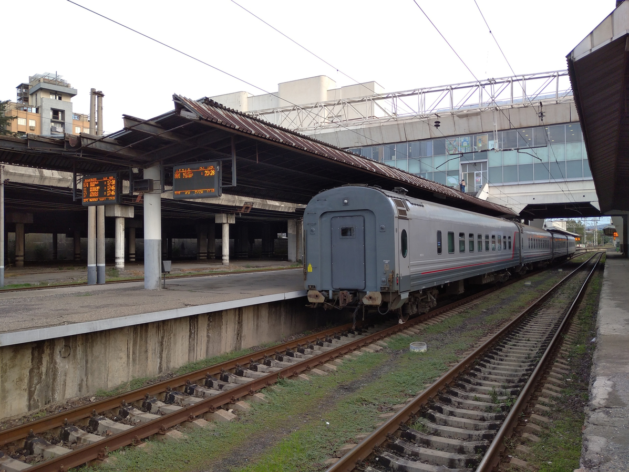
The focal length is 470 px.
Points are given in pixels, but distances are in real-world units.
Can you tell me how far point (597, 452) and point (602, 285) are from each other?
1733cm

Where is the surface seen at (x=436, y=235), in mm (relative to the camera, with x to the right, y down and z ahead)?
(3529, -23, 13486)

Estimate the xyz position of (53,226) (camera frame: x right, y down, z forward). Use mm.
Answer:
(-23239, -869, 41706)

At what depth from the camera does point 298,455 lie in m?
5.24

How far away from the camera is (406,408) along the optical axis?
6.11 meters

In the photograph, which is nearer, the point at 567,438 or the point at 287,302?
the point at 567,438

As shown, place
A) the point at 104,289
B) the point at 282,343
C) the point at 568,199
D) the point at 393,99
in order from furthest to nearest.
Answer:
the point at 568,199, the point at 393,99, the point at 104,289, the point at 282,343

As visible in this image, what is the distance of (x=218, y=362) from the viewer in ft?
31.3

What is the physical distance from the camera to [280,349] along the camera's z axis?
9984 millimetres

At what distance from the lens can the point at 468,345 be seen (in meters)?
10.4

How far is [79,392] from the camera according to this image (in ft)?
25.0

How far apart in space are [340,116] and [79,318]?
21021mm

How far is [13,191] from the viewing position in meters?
23.9

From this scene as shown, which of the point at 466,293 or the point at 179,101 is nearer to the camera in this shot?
the point at 179,101

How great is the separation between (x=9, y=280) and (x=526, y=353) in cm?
2375

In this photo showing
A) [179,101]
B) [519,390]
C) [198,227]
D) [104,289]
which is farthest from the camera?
[198,227]

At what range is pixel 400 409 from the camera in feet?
20.9

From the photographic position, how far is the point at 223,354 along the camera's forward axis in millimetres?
10413

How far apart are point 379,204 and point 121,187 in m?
7.03

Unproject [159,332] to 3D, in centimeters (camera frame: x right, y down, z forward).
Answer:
(-303, 189, 913)

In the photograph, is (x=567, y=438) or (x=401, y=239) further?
(x=401, y=239)

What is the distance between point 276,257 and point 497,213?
100.0 feet

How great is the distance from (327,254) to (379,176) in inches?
158
